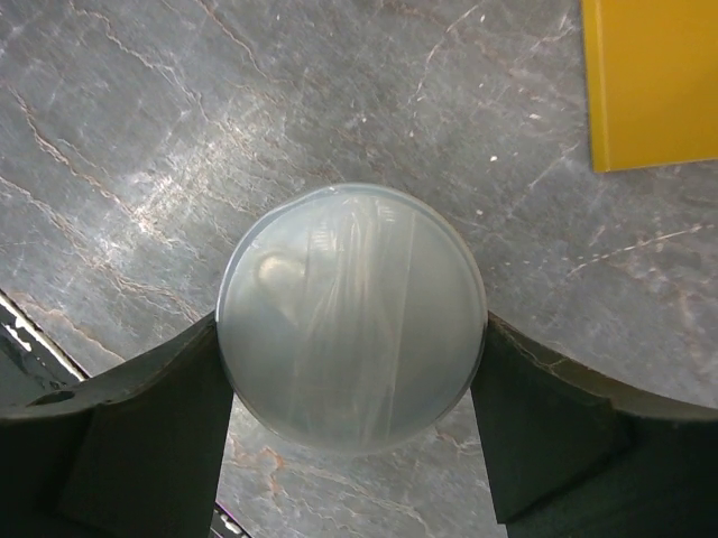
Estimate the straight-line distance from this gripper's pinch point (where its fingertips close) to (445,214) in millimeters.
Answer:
86

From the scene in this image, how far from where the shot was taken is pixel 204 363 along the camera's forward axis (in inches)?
4.29

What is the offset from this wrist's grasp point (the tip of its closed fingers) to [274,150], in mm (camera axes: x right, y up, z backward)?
(-37, 72, -52)

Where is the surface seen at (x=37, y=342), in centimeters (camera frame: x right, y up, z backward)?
(-15.4, -3.5, -20.7)

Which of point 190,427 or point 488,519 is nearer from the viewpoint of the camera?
point 190,427

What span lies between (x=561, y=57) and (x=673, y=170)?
79mm

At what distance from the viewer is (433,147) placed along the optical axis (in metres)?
0.205

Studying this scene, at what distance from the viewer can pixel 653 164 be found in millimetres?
194

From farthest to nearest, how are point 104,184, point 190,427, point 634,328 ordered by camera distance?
point 634,328 → point 104,184 → point 190,427

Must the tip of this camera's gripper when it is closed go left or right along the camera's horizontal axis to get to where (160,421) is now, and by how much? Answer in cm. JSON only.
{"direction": "left", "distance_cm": 3.7}

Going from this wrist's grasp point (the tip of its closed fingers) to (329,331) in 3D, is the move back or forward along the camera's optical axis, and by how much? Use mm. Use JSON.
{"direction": "back", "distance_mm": 32}

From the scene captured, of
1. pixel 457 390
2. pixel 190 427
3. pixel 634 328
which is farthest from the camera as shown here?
pixel 634 328

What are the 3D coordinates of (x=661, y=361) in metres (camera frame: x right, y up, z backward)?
(0.158, -0.048, -0.227)

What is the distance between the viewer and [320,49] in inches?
7.71

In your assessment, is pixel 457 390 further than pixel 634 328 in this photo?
No

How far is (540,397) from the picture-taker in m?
0.088

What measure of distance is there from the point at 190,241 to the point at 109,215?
38 mm

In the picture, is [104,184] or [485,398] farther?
[104,184]

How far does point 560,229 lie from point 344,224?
0.139m

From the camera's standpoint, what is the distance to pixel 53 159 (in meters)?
0.196

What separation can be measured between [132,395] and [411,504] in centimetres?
19.7

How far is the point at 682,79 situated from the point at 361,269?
178 mm

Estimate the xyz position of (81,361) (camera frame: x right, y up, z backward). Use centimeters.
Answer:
(-13.5, -4.4, -21.0)

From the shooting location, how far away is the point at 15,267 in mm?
202

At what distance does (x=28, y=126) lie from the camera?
194mm

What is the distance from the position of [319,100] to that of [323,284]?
0.114 m

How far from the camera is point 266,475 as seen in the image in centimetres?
22.4
